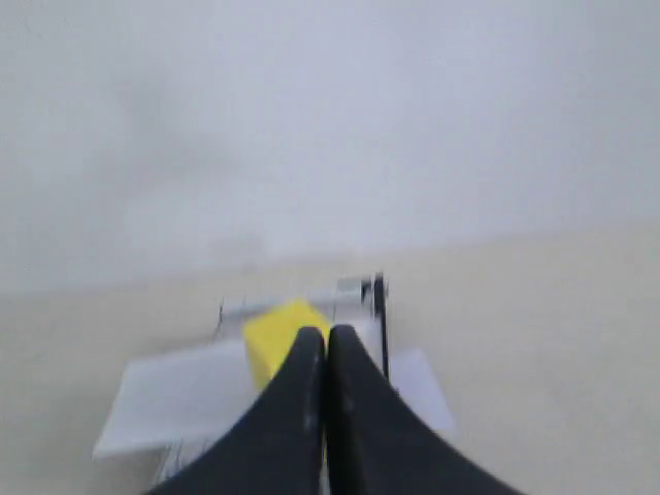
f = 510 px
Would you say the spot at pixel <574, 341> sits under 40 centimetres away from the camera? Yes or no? no
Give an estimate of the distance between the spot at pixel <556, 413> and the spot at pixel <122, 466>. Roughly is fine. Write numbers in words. thirty-nine centimetres
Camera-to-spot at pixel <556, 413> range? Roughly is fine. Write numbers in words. forty-three centimetres
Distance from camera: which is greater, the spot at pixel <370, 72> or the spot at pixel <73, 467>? the spot at pixel <370, 72>
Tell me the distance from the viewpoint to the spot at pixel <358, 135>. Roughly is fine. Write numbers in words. sixty-four centimetres
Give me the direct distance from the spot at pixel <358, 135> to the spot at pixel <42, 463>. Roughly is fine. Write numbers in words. forty-eight centimetres
